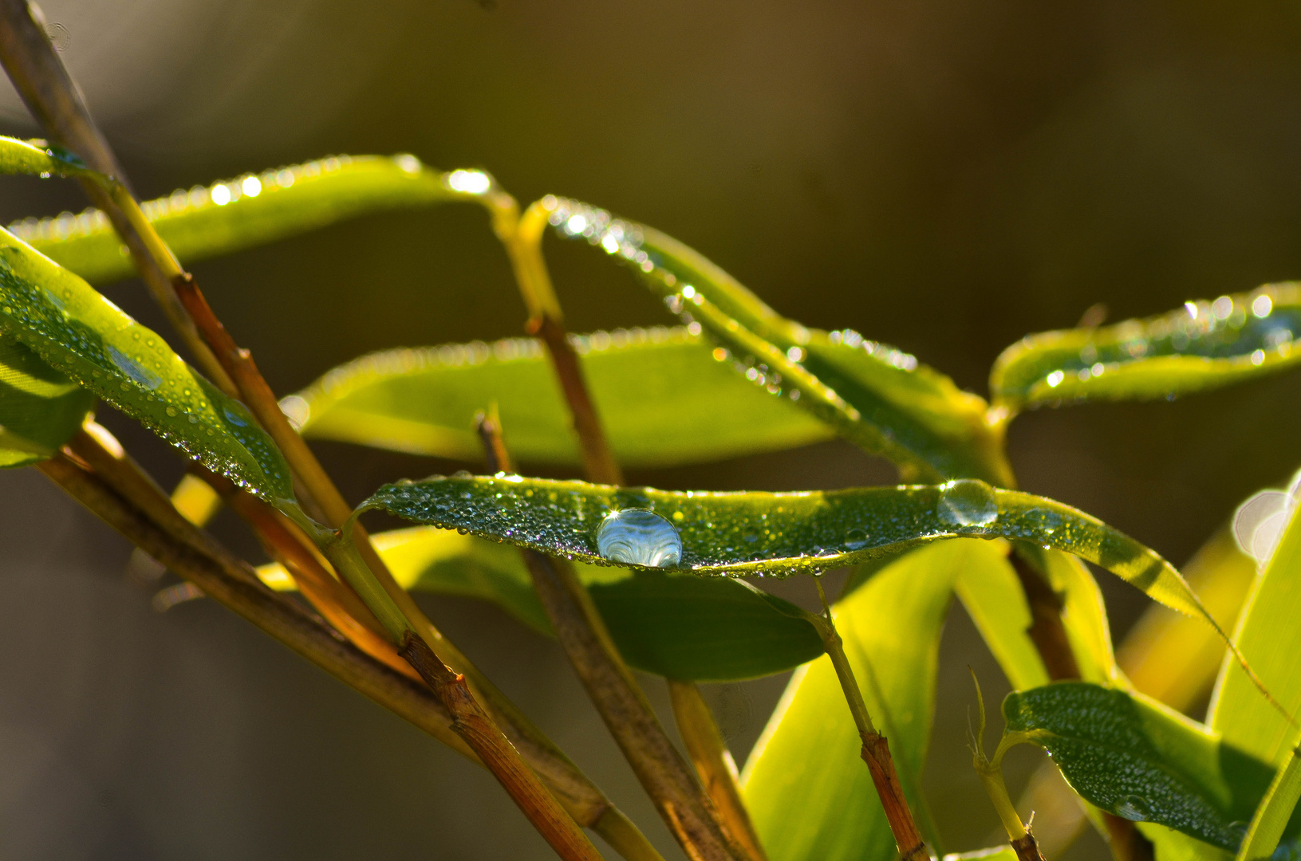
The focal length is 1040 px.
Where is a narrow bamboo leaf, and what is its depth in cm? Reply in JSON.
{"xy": [778, 522], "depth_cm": 6.9}
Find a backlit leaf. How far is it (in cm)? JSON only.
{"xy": [624, 605], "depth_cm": 8.5}
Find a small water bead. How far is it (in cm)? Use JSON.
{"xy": [639, 539], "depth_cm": 6.6}
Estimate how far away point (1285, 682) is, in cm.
8.0
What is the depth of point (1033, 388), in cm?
10.0
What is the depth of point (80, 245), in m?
0.096
